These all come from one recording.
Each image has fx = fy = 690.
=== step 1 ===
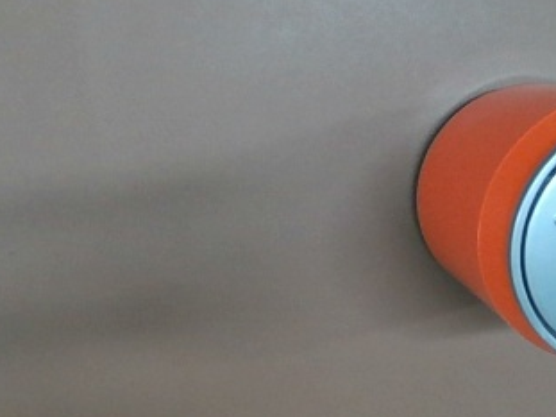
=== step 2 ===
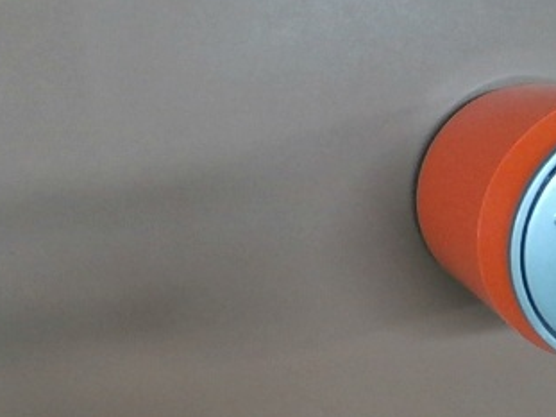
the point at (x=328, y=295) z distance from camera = 62.7 centimetres
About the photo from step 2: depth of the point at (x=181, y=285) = 62.0 centimetres
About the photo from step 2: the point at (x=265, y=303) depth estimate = 62.7 centimetres
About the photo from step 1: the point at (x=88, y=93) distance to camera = 58.6 centimetres
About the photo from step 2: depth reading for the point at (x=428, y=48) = 59.0 centimetres
